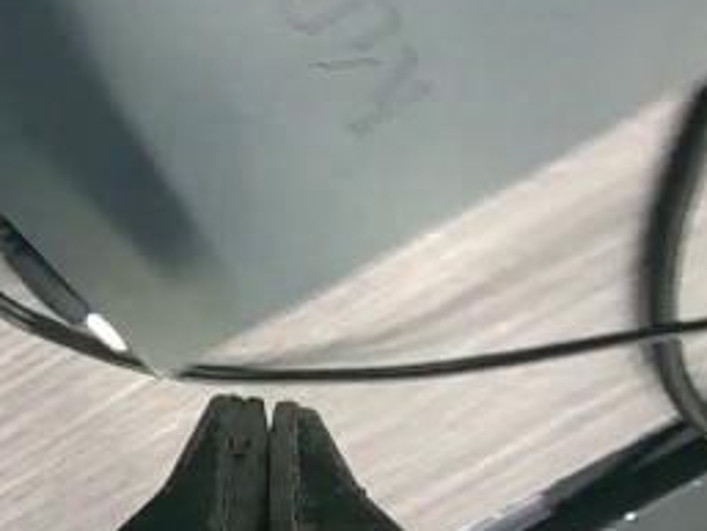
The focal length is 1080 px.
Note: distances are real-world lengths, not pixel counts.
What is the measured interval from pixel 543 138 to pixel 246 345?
0.259ft

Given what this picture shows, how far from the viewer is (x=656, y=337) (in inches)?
10.01

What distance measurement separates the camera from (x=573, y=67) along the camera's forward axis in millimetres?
151

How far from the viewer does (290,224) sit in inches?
6.00

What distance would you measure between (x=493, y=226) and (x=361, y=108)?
0.078 m

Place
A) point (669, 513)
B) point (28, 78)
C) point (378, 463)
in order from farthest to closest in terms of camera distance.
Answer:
point (669, 513) > point (378, 463) > point (28, 78)

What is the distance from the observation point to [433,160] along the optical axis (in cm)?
15.4

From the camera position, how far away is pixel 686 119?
215mm

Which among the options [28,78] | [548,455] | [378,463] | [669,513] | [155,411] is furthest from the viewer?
[669,513]

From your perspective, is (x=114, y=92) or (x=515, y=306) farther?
(x=515, y=306)

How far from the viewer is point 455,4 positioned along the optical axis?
0.137m

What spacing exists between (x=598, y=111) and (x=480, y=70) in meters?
0.023

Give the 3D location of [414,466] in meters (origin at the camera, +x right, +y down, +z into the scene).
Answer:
(0.015, 0.049, 0.265)

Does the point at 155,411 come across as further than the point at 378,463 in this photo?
No

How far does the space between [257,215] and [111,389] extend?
72 millimetres

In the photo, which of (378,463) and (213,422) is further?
(378,463)

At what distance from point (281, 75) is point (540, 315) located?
0.122 m

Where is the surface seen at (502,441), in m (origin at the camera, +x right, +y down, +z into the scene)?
(0.037, 0.044, 0.272)

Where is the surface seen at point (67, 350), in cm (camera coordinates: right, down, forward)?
(-5.2, 1.5, 19.4)

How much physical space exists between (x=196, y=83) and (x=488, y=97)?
0.137ft

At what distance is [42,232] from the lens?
0.138 m

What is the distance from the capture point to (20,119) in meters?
0.125

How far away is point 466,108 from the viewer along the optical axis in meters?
0.149
